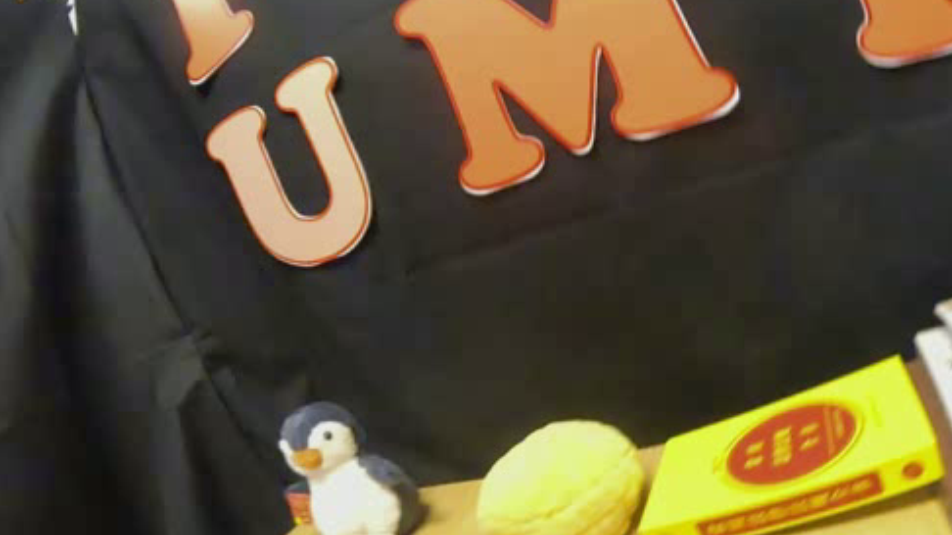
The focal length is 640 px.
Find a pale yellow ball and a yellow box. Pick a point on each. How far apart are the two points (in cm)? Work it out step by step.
Pale yellow ball: pixel (565, 488), depth ≈ 56.8 cm
Yellow box: pixel (815, 453), depth ≈ 52.3 cm
Gap in the image plane ≈ 22.7 cm
Depth gap = 56.8 - 52.3 = 4.5 cm
Distance = √(gap in the image plane² + depth gap²) = √(22.7² + 4.5²) = 23.1 cm
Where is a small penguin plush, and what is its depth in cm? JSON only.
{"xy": [363, 498], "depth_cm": 69.9}
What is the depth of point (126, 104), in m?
1.07
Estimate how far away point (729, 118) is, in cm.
71.8
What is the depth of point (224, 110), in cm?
99.6
